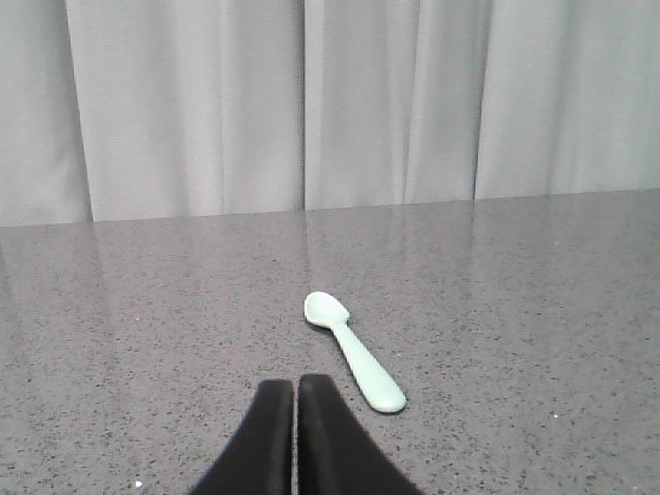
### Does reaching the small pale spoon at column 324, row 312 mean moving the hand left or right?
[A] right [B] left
[A]

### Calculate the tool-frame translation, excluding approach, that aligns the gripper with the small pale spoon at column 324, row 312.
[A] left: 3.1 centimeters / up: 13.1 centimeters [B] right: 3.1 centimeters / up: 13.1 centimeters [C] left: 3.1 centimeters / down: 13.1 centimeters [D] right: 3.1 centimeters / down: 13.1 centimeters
[D]

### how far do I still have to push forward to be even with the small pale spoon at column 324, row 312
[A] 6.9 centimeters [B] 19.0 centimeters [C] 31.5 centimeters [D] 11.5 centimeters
[C]

